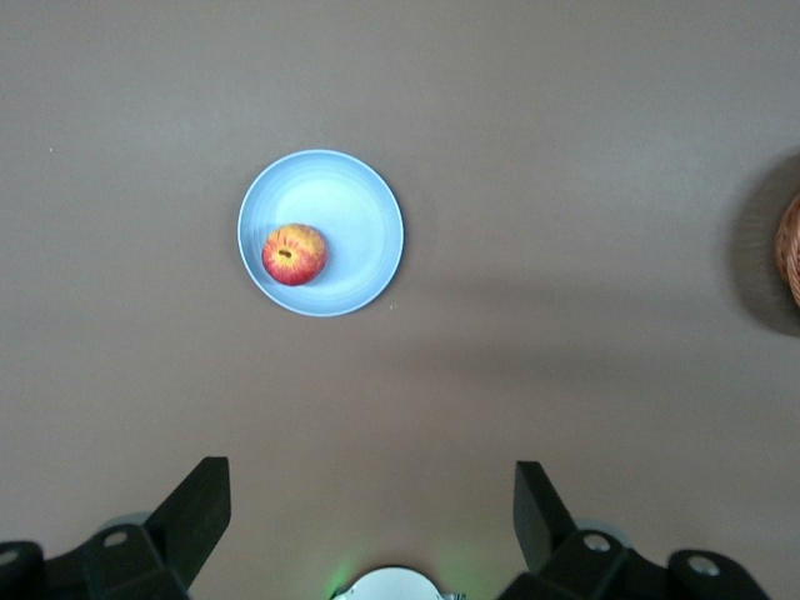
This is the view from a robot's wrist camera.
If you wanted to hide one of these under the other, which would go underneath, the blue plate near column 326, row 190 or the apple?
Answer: the apple
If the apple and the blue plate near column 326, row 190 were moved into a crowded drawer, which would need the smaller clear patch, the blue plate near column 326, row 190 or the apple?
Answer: the apple
